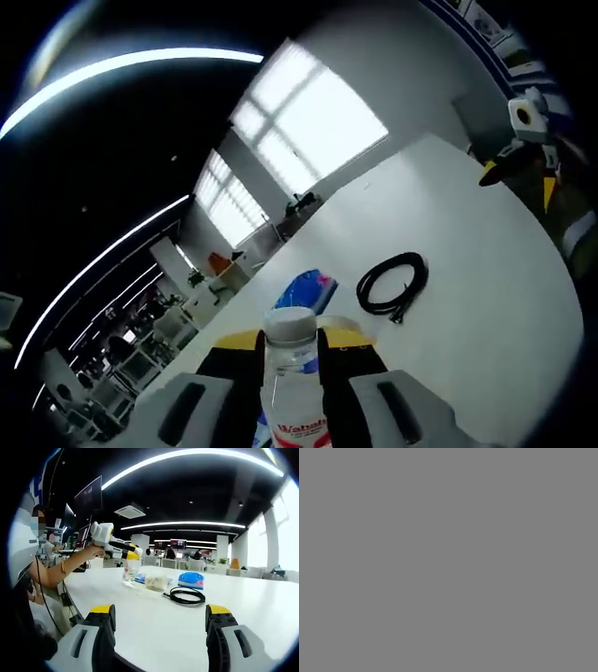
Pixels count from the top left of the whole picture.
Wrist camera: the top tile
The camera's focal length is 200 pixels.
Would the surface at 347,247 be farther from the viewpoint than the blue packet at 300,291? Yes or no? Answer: Yes
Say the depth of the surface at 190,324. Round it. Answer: 237 centimeters from the camera.
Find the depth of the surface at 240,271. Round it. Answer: 356 centimeters.
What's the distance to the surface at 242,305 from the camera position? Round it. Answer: About 81 centimeters.
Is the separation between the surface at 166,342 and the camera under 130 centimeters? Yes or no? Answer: No
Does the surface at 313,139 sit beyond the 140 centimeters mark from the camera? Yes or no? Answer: Yes
